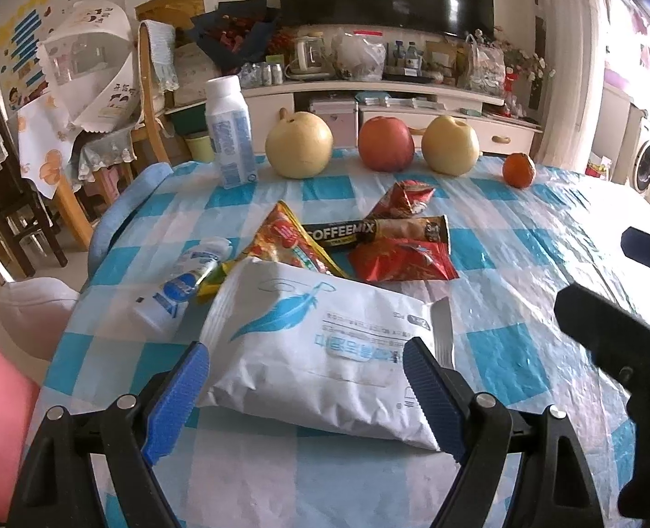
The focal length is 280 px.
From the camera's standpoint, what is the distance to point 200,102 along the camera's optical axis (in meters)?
1.105

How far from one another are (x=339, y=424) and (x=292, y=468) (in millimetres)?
36

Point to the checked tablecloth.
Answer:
(264, 496)

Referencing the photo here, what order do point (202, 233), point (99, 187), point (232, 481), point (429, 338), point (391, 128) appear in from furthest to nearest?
point (99, 187) > point (391, 128) > point (202, 233) > point (429, 338) > point (232, 481)

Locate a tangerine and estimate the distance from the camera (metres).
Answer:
[518,168], 0.304 metres

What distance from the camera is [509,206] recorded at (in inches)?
11.08

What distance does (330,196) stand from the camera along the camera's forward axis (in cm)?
29.4

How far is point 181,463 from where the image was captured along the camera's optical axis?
0.107 meters

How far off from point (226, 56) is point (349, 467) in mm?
1424

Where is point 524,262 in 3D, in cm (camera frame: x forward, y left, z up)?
(21.4, -18.7, 0.2)

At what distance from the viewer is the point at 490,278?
0.661 feet

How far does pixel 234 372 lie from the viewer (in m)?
0.112

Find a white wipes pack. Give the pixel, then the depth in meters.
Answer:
[319,345], 0.131 meters

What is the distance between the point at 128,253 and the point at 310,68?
1202mm

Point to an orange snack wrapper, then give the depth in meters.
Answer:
(296,239), 0.183 meters

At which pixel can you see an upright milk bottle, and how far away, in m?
[229,139], 0.278 m

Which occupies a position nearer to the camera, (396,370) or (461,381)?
(461,381)

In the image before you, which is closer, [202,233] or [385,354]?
[385,354]

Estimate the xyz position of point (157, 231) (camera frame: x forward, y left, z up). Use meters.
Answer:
(0.262, 0.178, 0.036)

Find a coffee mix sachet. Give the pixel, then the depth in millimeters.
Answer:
(369, 228), 214 millimeters

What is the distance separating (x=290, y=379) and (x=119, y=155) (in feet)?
4.449

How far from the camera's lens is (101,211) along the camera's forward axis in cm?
116.9

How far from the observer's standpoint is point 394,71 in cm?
110.6
